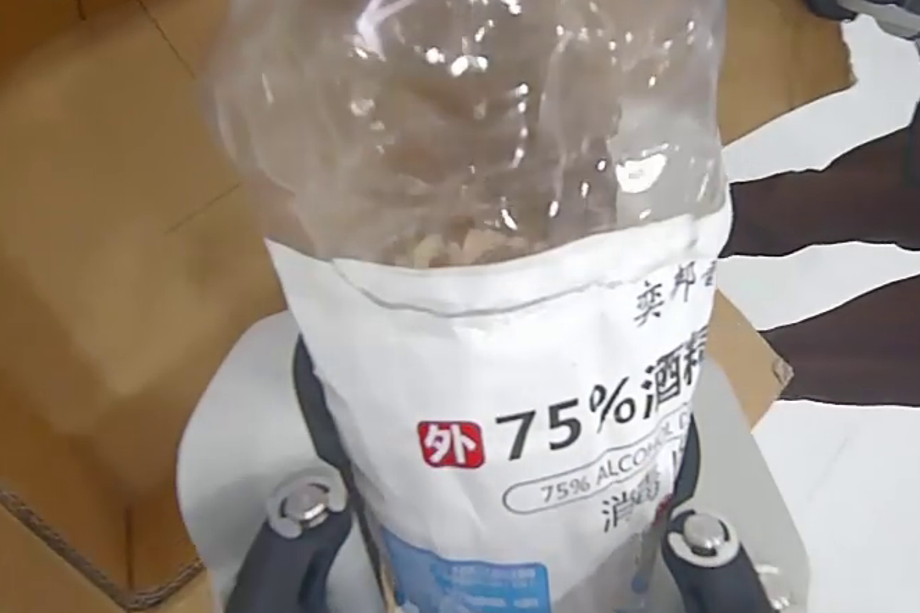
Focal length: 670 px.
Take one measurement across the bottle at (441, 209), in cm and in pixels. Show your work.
Physical size ≈ 5.3 cm
Edges: (267, 209), (730, 209)
Size in pixels = 730 - 267 = 463 px
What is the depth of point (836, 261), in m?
1.639
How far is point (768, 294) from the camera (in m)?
1.488
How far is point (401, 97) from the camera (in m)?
0.063
